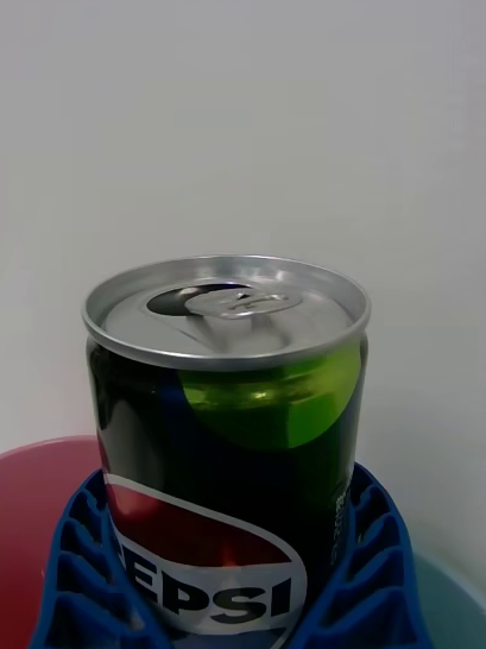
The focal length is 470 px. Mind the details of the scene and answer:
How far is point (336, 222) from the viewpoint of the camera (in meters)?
0.19

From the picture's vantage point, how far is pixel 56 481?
33.0cm

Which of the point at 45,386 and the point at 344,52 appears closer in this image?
the point at 344,52

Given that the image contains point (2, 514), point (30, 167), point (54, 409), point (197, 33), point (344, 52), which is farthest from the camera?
point (54, 409)

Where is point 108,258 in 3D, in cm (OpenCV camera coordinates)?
(-7.9, -3.9, 27.1)

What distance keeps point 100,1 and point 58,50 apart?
38mm

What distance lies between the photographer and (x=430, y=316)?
18.6cm

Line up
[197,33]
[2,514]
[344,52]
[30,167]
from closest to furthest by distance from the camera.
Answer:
[344,52] → [197,33] → [30,167] → [2,514]

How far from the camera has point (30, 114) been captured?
259 mm

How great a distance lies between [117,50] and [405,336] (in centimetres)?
18.5

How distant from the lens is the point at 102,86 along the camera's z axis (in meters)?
0.23

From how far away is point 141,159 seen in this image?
9.08 inches

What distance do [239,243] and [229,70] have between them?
0.07 m

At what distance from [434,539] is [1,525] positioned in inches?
10.99

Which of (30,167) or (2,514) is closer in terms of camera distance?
(30,167)

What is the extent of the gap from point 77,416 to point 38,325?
0.250 feet

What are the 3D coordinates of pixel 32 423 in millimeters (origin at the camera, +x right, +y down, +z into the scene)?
(-181, 85, 397)

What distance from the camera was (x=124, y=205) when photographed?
24.9cm

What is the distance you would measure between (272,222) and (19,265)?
0.21 meters

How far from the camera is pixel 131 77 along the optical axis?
0.706ft

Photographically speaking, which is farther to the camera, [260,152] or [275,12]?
[260,152]

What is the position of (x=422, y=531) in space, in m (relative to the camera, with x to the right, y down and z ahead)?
(0.086, 0.100, 0.228)

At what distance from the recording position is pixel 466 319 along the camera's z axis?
0.589 feet
